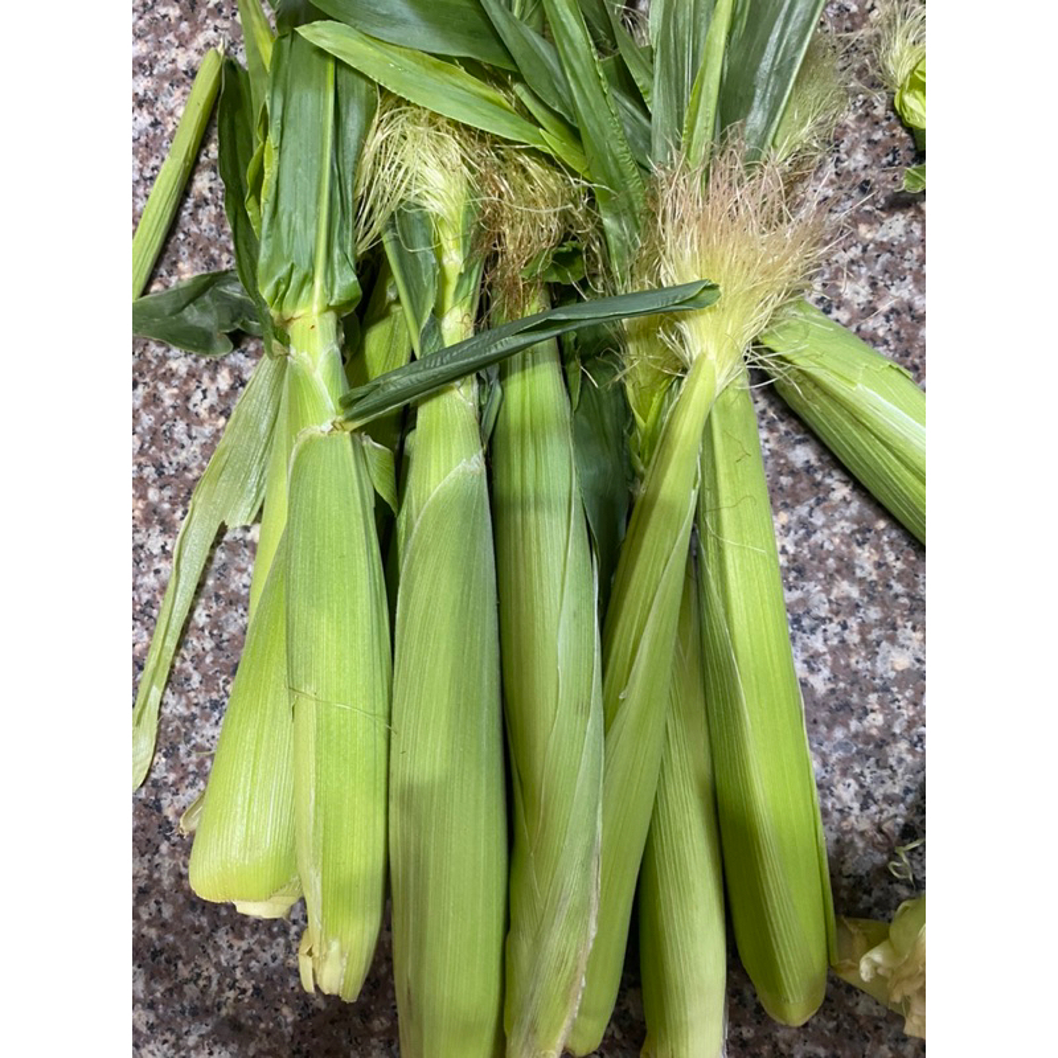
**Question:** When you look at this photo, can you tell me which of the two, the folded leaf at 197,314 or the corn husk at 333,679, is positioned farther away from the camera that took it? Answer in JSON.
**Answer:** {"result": "folded leaf"}

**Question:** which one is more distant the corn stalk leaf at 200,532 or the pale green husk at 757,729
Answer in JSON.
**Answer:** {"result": "corn stalk leaf"}

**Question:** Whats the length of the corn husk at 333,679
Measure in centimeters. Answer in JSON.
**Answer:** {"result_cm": 25.4}

